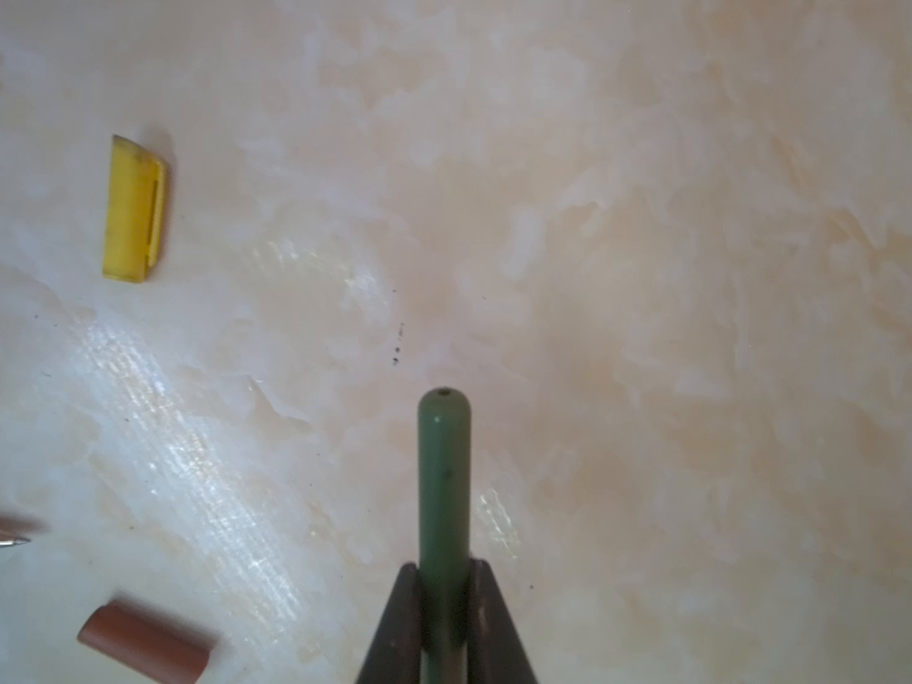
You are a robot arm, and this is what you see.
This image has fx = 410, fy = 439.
If the camera had to dodge the brown cap at pixel <120, 632>, which way should it dodge, right or left? Answer: Right
Drag the yellow cap at pixel <137, 169> horizontally toward the nearest side edge of the frame. Which of its sides is at the back, right or left? Answer: Right
